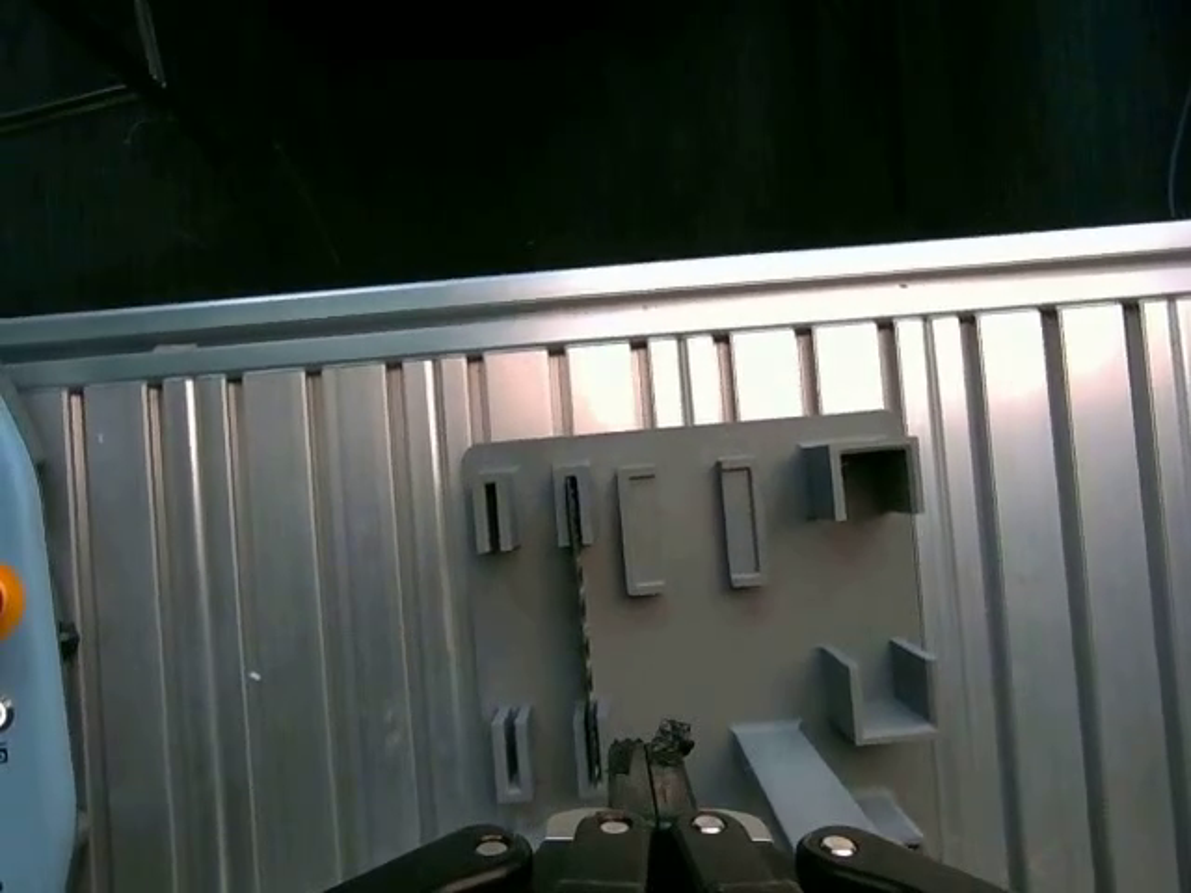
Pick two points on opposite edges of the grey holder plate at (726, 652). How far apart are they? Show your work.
True size ≈ 20.8 cm
Edges: (478, 658), (919, 623)
Size in pixels = √((919 − 478)² + (658 − 623)²) = 442 px
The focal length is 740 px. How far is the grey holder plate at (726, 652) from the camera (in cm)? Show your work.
Depth = focal length × true size ÷ size in pixels = 740 × 20.8 ÷ 442 = 34.8 cm
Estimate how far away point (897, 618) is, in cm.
34.5
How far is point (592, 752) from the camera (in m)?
0.327
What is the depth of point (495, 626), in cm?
34.7
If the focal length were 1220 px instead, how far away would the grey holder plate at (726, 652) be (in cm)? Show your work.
Depth = focal length × true size ÷ size in pixels = 1220 × 20.8 ÷ 442 = 57.4 cm
